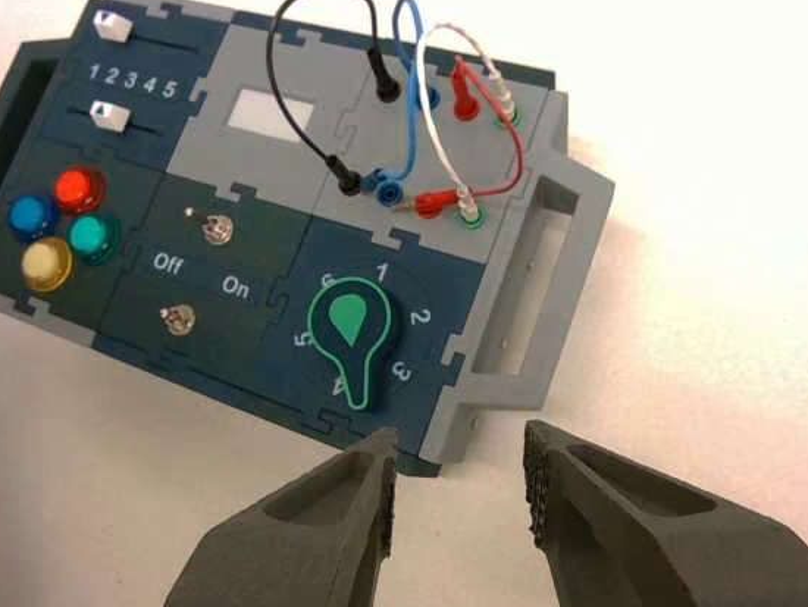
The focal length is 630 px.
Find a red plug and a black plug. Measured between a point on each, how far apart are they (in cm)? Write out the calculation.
Red plug: pixel (467, 105), depth ≈ 32.0 cm
Black plug: pixel (385, 83), depth ≈ 32.8 cm
Offset across the image ≈ 4.5 cm
Depth offset = 32.8 − 32.0 = 0.8 cm
Distance = √(offset across the image² + depth offset²) = √(4.5² + 0.8²) = 4.6 cm
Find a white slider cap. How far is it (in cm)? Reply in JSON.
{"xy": [112, 27], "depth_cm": 37.5}
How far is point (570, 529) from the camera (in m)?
0.118
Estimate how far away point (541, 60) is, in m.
0.418
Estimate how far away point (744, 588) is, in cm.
7.2
